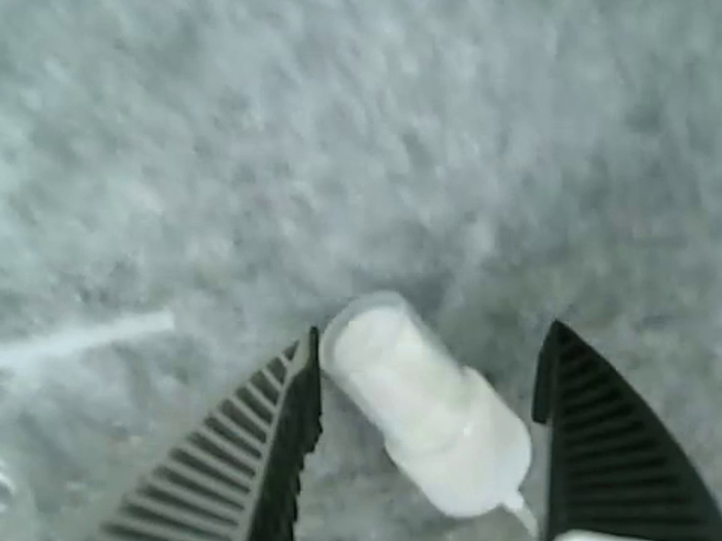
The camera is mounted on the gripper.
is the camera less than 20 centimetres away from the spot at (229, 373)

Yes

